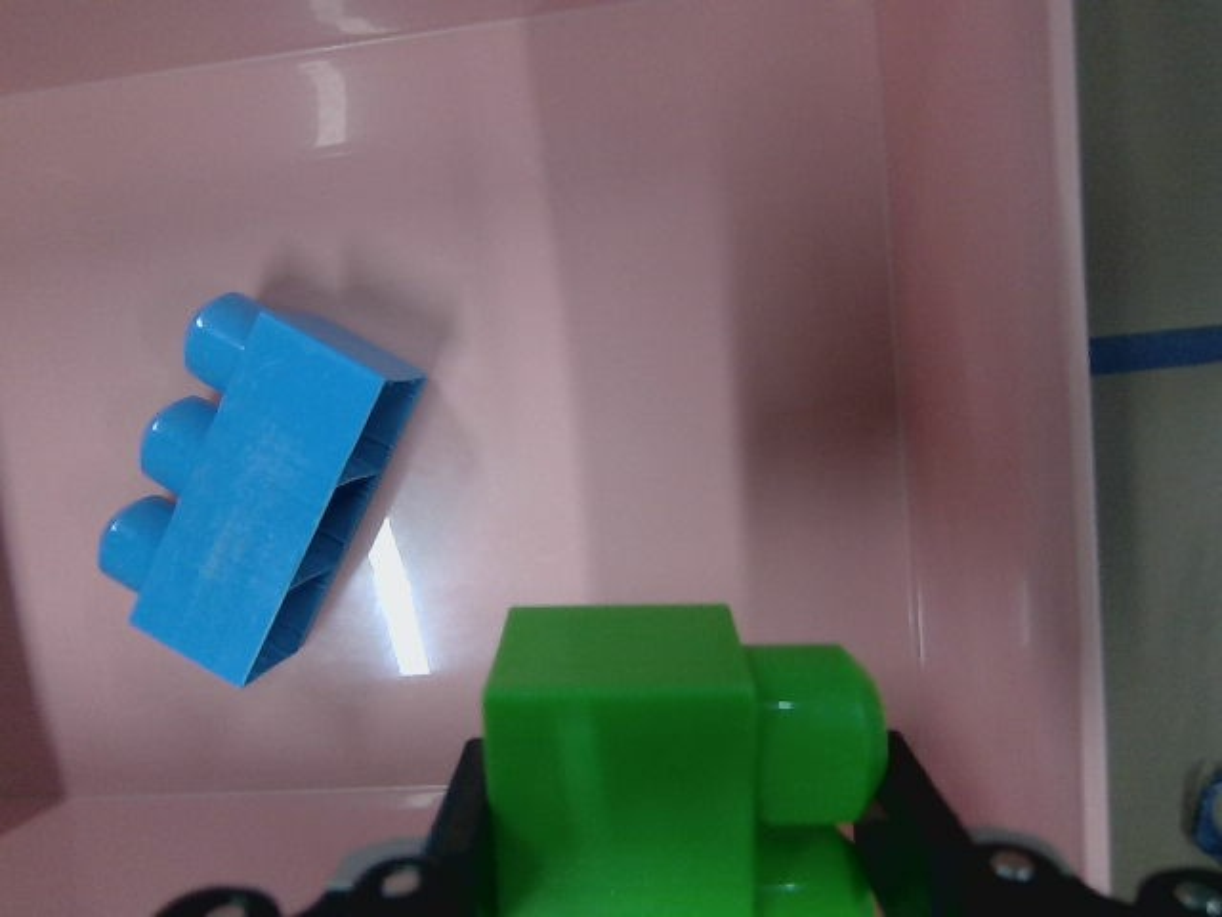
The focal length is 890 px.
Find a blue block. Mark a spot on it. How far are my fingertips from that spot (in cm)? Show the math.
Where the fingertips would meet: pixel (680, 778), depth ≈ 16.0 cm
Blue block: pixel (273, 469), depth ≈ 23.3 cm
Forward = object depth − fingertip depth = 23.3 − 16.0 = 7.3 cm
Right of the fingertips ≈ -10.1 cm
Down from the fingertips ≈ -5.5 cm
Straight-line distance = √(forward² + right² + down²) = √(7.3² + (-10.1)² + (-5.5)²) = 13.6 cm
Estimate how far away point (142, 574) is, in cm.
24.3
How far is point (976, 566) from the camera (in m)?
0.199
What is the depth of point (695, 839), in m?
0.125
